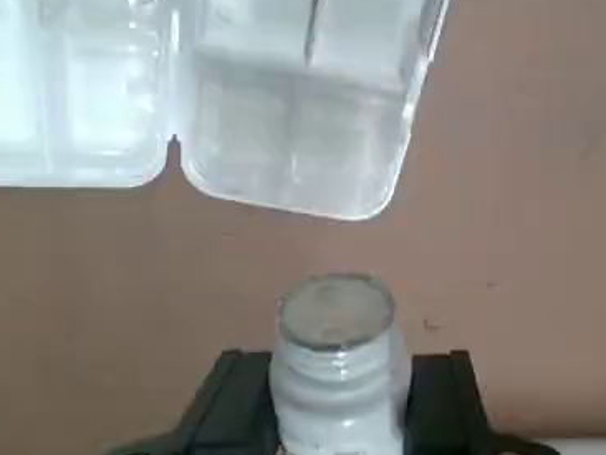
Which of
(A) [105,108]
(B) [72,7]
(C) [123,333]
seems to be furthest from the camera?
(C) [123,333]

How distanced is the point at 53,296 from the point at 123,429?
3.99 inches

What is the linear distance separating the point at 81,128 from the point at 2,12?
0.043 m

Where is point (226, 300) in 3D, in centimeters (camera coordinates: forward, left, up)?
(29.6, 3.3, -3.2)

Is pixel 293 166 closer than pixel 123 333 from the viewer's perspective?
Yes

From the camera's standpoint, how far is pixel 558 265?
290mm

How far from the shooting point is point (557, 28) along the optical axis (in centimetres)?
21.2

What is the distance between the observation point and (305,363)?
0.118 m

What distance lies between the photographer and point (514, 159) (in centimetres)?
24.9

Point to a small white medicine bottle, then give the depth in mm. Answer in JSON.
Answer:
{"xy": [335, 391], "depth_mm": 118}

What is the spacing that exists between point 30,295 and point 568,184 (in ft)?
0.763

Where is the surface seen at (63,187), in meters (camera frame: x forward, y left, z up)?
(0.253, 0.089, 0.015)

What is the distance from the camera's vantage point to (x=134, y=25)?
0.197 metres

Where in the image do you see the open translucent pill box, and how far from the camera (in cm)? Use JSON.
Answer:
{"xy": [315, 50], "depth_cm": 20.0}

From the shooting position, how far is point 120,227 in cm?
26.6

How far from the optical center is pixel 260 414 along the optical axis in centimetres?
12.3

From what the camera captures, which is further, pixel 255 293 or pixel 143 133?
pixel 255 293

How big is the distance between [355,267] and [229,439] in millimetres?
178

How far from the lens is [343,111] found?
0.211 meters
